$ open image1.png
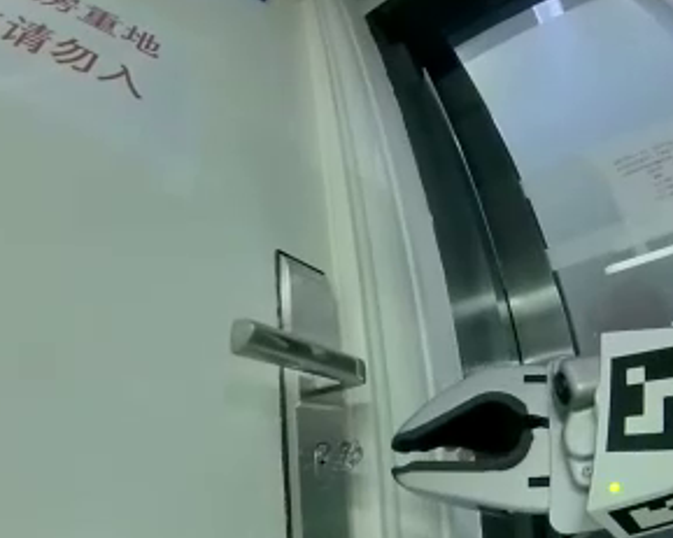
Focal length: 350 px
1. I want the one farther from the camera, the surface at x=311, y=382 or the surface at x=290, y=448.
In terms of distance to the camera, between the surface at x=311, y=382 and the surface at x=290, y=448 the larger belongs to the surface at x=311, y=382.
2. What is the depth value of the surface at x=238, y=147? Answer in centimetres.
The distance between the camera and the surface at x=238, y=147 comes out to 37.7 centimeters.
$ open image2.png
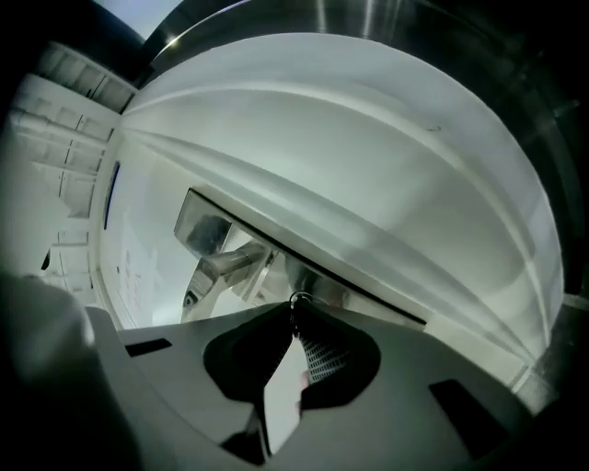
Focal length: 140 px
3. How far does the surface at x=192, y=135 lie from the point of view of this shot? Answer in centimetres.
In camera coordinates, the surface at x=192, y=135 has a depth of 11.4 centimeters.
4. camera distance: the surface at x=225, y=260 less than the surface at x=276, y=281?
Yes.
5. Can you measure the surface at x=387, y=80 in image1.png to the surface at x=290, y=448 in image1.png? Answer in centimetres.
The distance separating the surface at x=387, y=80 in image1.png and the surface at x=290, y=448 in image1.png is roughly 98.8 centimeters.
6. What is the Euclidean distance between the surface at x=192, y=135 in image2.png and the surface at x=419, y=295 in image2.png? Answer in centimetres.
The surface at x=192, y=135 in image2.png and the surface at x=419, y=295 in image2.png sit about 27.0 centimeters from each other.
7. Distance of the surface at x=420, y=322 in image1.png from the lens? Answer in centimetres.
The surface at x=420, y=322 in image1.png is at a depth of 42.7 centimeters.
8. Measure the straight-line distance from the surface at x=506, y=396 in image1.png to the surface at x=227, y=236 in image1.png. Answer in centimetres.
A straight line from the surface at x=506, y=396 in image1.png to the surface at x=227, y=236 in image1.png would be 25.5 centimeters long.
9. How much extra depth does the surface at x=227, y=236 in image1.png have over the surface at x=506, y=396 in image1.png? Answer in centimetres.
Subtracting the depth of the surface at x=506, y=396 in image1.png from that of the surface at x=227, y=236 in image1.png gives 10.5 centimeters.
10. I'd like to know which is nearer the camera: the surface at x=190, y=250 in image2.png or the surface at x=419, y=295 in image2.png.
When the surface at x=190, y=250 in image2.png and the surface at x=419, y=295 in image2.png are compared by distance to the camera, the closer is the surface at x=419, y=295 in image2.png.
